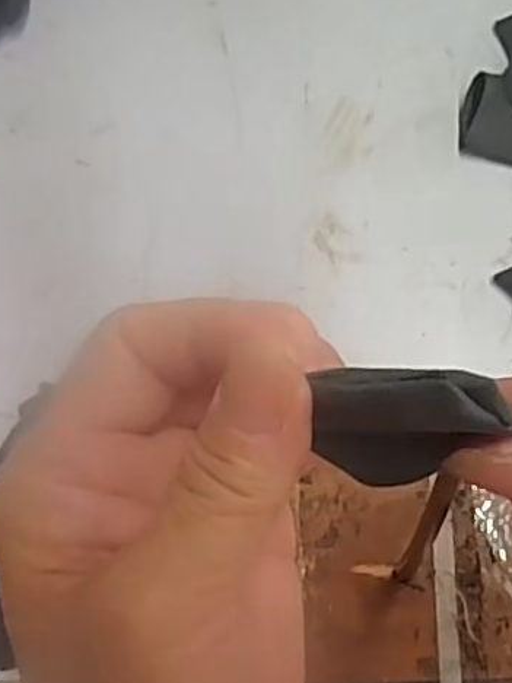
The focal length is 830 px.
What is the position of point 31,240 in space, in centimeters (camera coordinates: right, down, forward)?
(-11.0, -4.8, 43.4)

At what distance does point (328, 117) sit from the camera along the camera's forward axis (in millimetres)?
450

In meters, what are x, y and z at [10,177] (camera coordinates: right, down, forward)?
(-0.121, -0.079, 0.447)

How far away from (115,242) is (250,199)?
0.071 metres

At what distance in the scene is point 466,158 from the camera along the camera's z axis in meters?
0.440

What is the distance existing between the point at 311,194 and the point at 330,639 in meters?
0.221

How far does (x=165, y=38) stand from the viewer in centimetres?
47.7

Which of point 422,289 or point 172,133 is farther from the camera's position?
point 172,133

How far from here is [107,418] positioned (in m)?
0.158

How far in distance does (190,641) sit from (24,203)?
0.346 meters

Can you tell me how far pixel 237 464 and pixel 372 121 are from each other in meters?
0.341

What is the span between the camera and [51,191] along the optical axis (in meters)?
0.443

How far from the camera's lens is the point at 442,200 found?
0.432 metres

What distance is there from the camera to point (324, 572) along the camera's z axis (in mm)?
353

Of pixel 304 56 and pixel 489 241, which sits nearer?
pixel 489 241

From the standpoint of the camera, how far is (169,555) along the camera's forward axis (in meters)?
0.137

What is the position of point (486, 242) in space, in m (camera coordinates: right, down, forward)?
(0.116, -0.048, 0.420)

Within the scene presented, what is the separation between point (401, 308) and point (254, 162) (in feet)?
0.358

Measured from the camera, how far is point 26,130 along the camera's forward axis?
0.462 metres

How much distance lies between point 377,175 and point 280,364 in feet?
1.028

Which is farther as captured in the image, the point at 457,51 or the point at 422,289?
the point at 457,51
